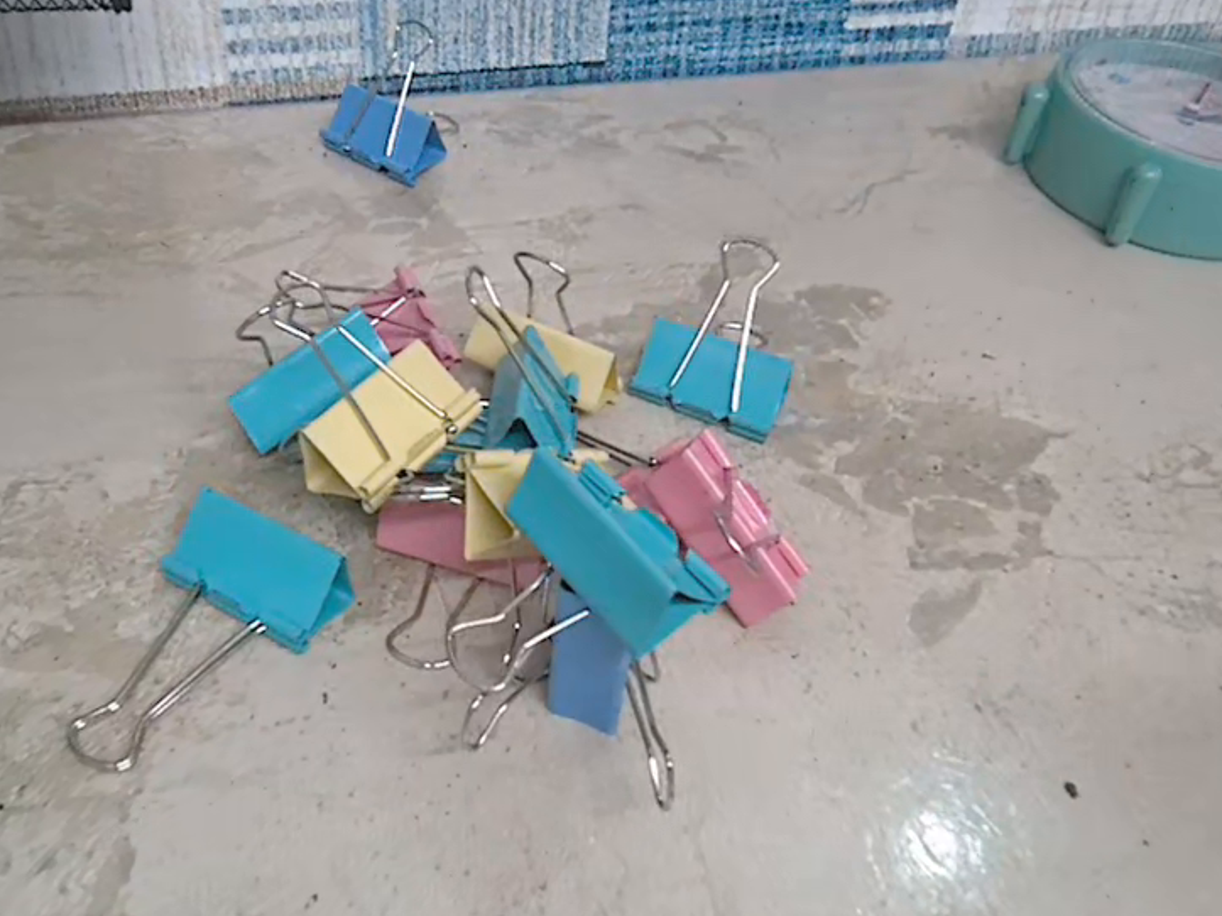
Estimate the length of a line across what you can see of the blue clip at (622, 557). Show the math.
Real size ~ 5.3 cm
Endpoints: (532, 462), (683, 622)
Apparent size = sqrt((683 - 532)**2 + (622 - 462)**2) = 220 px
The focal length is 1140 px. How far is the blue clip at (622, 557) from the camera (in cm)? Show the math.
Depth = focal length * real size / apparent size = 1140 * 5.3 / 220 = 27.5 cm
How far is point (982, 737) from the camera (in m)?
0.307
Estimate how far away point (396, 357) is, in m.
0.377
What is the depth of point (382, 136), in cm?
47.7
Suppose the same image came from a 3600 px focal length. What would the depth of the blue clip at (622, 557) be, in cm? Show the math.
Depth = focal length * real size / apparent size = 3600 * 5.3 / 220 = 86.7 cm
